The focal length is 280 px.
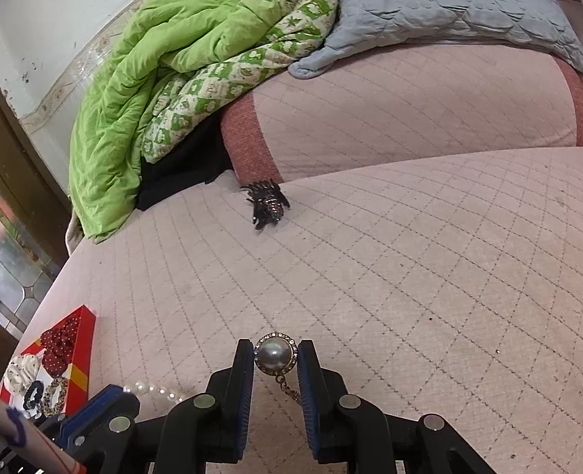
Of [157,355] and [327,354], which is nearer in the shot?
[327,354]

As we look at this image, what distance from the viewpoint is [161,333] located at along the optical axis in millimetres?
272

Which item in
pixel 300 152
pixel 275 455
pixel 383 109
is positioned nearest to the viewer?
pixel 275 455

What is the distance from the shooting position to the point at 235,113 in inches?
18.68

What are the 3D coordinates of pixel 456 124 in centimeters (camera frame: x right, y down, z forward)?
(27.0, -19.3, 37.5)

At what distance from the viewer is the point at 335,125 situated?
0.43 m

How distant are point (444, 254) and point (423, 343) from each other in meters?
0.10

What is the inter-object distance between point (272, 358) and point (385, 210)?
249 millimetres

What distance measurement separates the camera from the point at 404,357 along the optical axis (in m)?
0.18

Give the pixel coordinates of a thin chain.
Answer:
(290,391)

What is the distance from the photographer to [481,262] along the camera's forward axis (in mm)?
214

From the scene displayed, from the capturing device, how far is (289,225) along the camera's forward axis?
35.2cm

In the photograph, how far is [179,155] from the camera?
0.54 metres

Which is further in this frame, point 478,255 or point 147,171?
point 147,171

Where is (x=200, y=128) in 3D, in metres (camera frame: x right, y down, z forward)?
(-0.176, -0.223, 0.510)

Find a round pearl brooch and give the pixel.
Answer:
(275,356)

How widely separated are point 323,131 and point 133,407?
0.44 meters

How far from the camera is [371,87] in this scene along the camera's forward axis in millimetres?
388

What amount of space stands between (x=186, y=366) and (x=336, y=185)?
309mm
